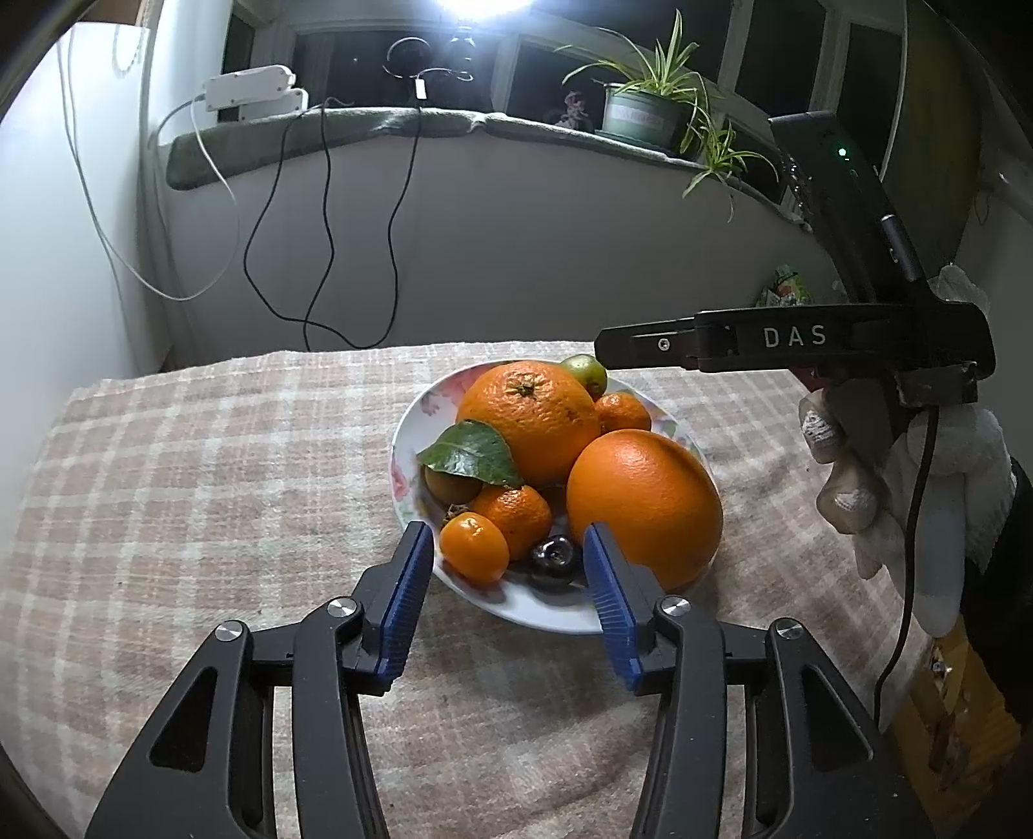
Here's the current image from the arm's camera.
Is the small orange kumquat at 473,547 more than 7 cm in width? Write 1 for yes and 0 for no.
0
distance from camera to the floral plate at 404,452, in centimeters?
18.8 cm
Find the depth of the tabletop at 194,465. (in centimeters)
18.7 cm
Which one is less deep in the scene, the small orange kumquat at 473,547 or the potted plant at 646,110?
the small orange kumquat
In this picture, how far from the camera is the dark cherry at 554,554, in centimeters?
15.9 cm
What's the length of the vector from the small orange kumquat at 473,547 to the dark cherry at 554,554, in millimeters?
36 mm
